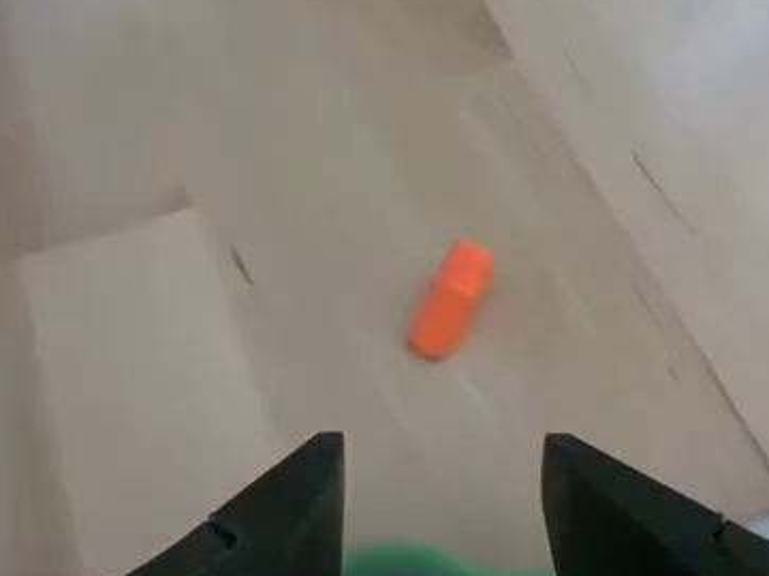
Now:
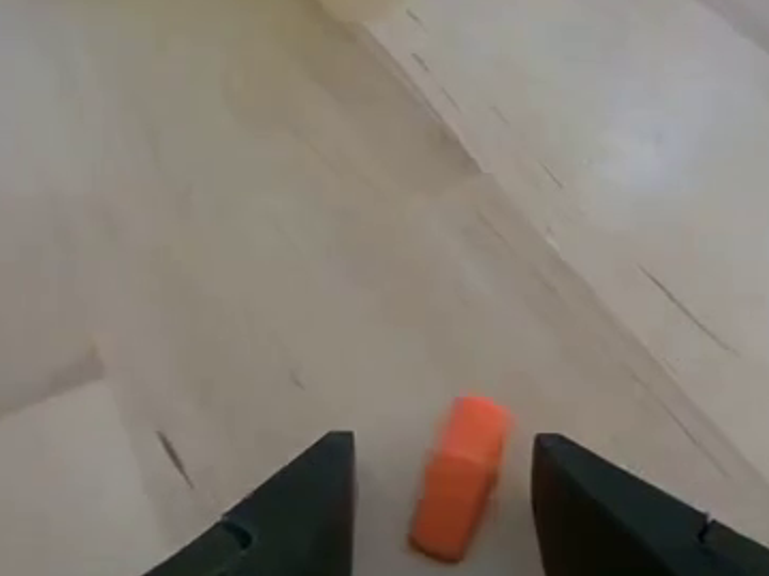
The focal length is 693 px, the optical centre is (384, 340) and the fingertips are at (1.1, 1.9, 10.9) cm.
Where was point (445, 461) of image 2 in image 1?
[439, 290]
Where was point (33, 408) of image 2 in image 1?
[141, 228]
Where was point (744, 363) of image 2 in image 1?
[701, 240]
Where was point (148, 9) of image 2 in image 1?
out of view
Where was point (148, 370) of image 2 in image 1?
[224, 203]
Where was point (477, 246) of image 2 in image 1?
[494, 123]
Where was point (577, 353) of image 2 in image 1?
[561, 218]
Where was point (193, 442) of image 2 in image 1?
[255, 257]
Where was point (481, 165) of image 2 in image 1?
[512, 47]
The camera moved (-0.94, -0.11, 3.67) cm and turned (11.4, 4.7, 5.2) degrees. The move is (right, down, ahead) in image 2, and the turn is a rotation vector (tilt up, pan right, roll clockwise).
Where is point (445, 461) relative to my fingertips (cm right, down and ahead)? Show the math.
In image 1: (439, 290)
Lens distortion: small
Corrected for the turn = (439, 290) rotated by (-11.4, -4.7, -5.2) degrees = (384, 426)
Disparity in x = 384 - 445 = -61 px
Pixels from centre = 384 - 384 = 0 px
Depth = (focal length · move right - pixels from centre · move ahead) / disparity = (693 · (-0.94) - 0 · 3.67) / (-61) = (-651.42 - 0) / (-61) = -651.42 / (-61) = 10.7 cm
Right of the camera = (x - centre x) · depth / focal length = (445 - 384) · 10.7 / 693 = 0.9 cm
Down from the camera = (y - centre y) · depth / focal length = (461 - 340) · 10.7 / 693 = 1.9 cm
From the fingertips = (right, down, depth) - fingertips = (0.9, 1.9, 10.7) - (1.1, 1.9, 10.9) = (-0.2, 0.0, -0.2) cm
Between the fingers? yes
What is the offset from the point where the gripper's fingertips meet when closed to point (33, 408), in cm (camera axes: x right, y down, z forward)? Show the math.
In image 1: (141, 228)
Lens distortion: small
Corrected for the turn = (141, 228) rotated by (-11.4, -4.7, -5.2) degrees = (74, 391)
Disparity in x = 74 - 33 = 41 px
Pixels from centre = 74 - 384 = -310 px
Depth = (focal length · move right - pixels from centre · move ahead) / disparity = (693 · (-0.94) - (-310) · 3.67) / 41 = (-651.42 - (-1137.7)) / 41 = 486.28 / 41 = 11.9 cm
Right of the camera = (x - centre x) · depth / focal length = (33 - 384) · 11.9 / 693 = -6.0 cm
Down from the camera = (y - centre y) · depth / focal length = (408 - 340) · 11.9 / 693 = 1.2 cm
From the fingertips = (right, down, depth) - fingertips = (-6.0, 1.2, 11.9) - (1.1, 1.9, 10.9) = (-7.1, -0.7, 1.0) cm
Between the fingers? no
